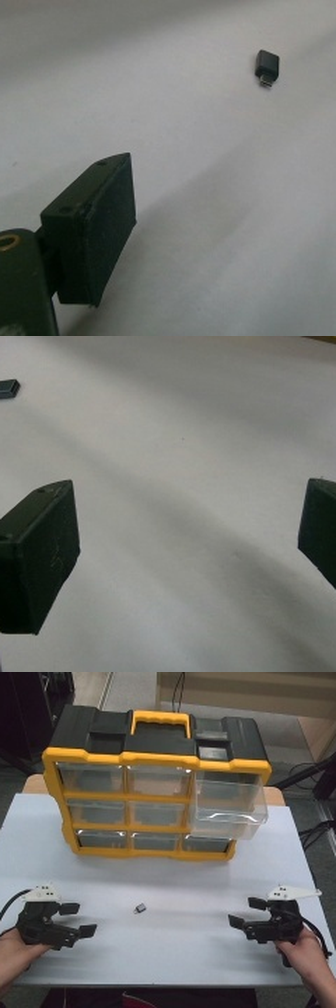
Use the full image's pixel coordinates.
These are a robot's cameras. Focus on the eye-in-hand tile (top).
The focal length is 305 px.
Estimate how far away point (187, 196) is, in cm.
13.7
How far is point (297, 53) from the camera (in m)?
0.220
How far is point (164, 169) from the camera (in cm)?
14.0
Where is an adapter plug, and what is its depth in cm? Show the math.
Location: (268, 67)
Endpoints: (255, 67), (277, 69)
Size in pixels = sqrt((277 - 255)**2 + (69 - 67)**2) = 22 px
Actual size ~ 1.4 cm
Distance = focal length * actual size / size in pixels = 305 * 1.4 / 22 = 19.4 cm
